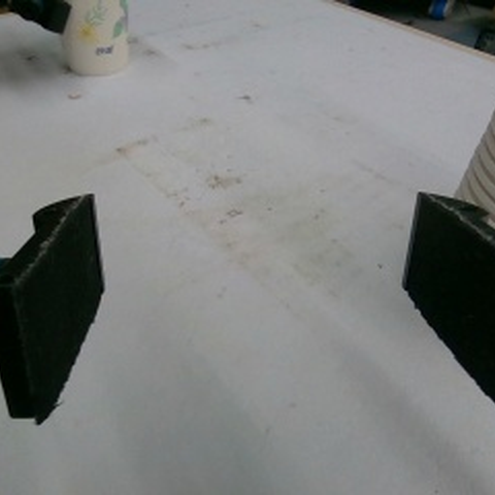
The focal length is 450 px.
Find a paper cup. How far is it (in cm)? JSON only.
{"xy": [95, 34], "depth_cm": 35.8}
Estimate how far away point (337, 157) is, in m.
0.297
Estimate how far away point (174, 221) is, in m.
0.248
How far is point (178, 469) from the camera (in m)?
0.155
